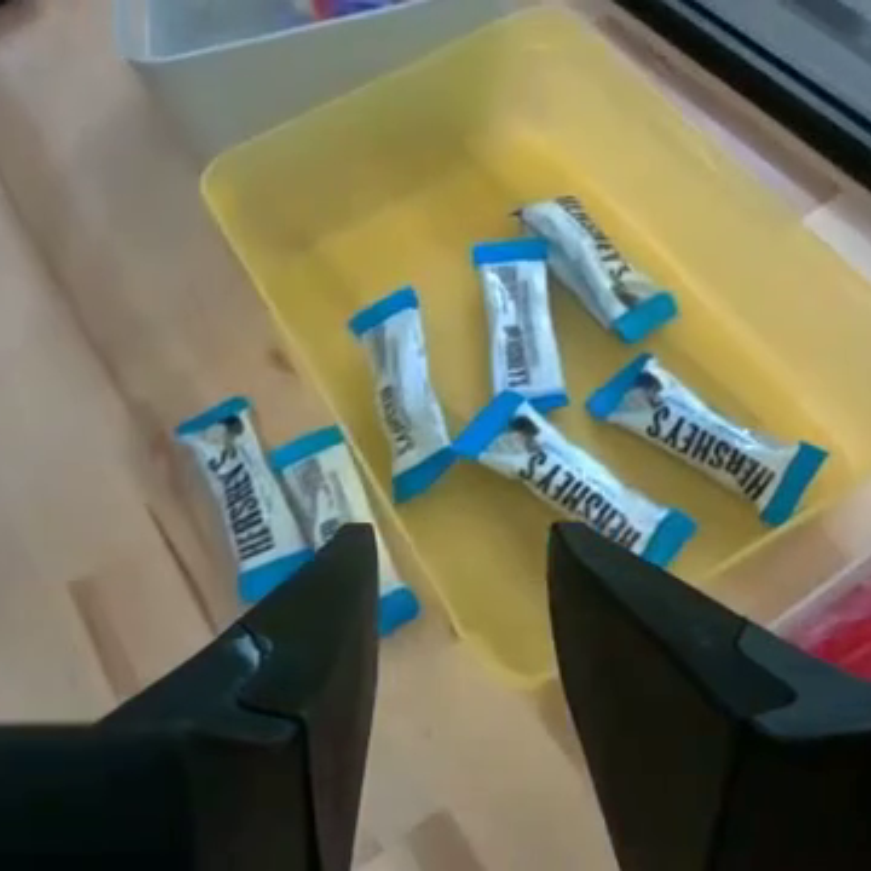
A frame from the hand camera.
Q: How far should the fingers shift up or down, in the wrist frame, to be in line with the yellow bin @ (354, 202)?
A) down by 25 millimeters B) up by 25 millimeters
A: B
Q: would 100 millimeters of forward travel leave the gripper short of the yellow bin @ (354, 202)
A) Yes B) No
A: A
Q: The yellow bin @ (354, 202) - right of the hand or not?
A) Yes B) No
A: B
